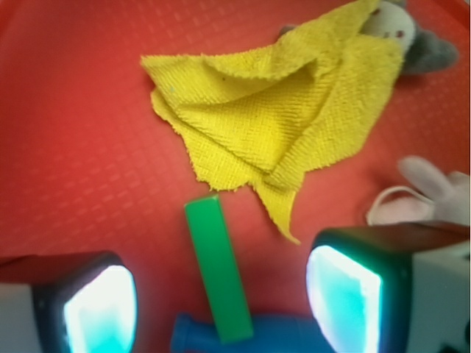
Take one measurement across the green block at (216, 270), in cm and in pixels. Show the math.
True span ≈ 1.5 cm
Endpoints: (202, 274), (236, 265)
Apparent span = √((236 − 202)² + (274 − 265)²) = 35 px
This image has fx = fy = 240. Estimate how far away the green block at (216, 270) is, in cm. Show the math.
Depth = focal length × true span / apparent span = 240 × 1.5 / 35 = 10.3 cm
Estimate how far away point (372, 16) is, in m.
0.10
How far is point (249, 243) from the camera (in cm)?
12.5
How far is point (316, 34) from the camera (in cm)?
9.6
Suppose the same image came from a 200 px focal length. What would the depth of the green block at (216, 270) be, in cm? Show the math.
Depth = focal length × true span / apparent span = 200 × 1.5 / 35 = 8.6 cm
